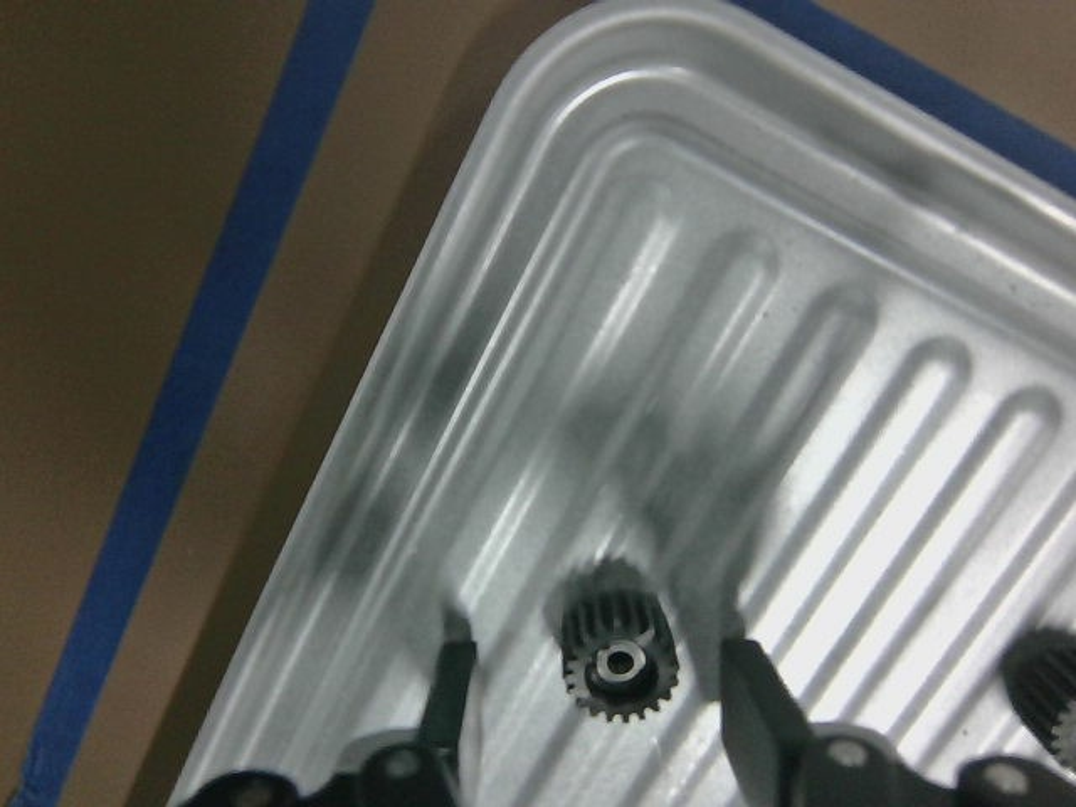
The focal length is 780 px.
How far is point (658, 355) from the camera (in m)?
0.141
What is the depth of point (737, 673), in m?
0.143
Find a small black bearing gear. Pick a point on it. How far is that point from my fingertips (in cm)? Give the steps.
Where the fingertips would meet: at (598, 685), depth ~ 16.0 cm
Small black bearing gear: at (617, 646), depth ~ 14.5 cm
Forward = object depth - fingertip depth = 14.5 - 16.0 = -1.5 cm
Right of the fingertips ~ 0.2 cm
Down from the fingertips ~ -1.3 cm
Distance = sqrt(forward**2 + right**2 + down**2) = sqrt((-1.5)**2 + 0.2**2 + (-1.3)**2) = 2.0 cm
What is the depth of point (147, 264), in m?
0.139
